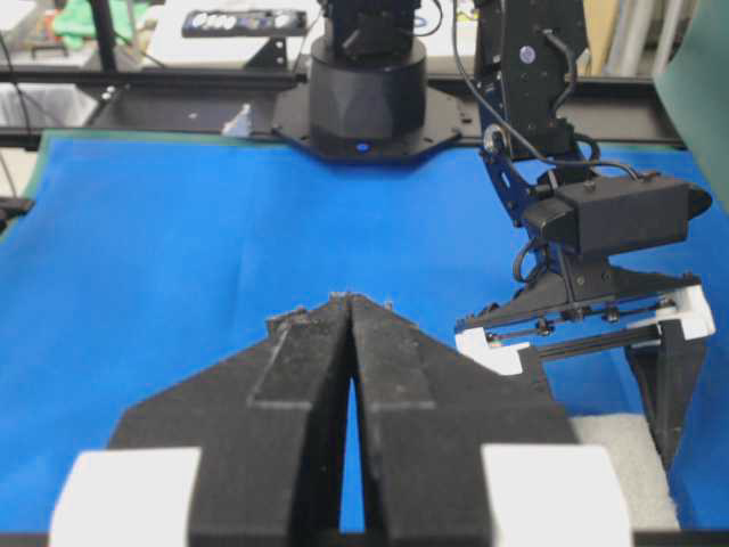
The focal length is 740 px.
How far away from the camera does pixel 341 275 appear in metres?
0.614

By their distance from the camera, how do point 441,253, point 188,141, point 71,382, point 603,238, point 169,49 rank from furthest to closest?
point 169,49 → point 188,141 → point 441,253 → point 71,382 → point 603,238

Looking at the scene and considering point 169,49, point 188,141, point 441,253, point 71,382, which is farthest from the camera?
point 169,49

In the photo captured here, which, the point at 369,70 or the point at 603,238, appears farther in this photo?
the point at 369,70

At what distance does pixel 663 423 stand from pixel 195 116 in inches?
24.39

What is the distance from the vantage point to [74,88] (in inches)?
36.33

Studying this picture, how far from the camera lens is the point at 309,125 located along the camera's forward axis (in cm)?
79.0

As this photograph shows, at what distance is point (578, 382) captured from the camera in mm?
523

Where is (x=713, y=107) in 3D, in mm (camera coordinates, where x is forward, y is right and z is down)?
(758, 363, -181)

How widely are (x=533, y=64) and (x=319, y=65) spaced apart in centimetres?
32.6

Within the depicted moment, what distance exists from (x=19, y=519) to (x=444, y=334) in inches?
12.11

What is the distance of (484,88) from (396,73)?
0.261 meters

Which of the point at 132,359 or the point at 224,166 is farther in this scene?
the point at 224,166

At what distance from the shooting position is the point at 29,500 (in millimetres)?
434

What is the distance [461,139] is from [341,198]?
6.82 inches

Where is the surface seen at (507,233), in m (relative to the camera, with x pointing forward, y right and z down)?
(0.666, 0.133, -0.046)

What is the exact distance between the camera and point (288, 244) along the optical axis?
647mm

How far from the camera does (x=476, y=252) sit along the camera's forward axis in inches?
25.32

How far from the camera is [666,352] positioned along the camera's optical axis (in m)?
0.402

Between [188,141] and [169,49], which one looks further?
[169,49]

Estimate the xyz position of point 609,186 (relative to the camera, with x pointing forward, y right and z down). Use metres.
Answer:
(0.395, 0.133, -0.052)

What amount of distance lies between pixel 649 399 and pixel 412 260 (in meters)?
0.258

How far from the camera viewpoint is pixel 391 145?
0.758 meters
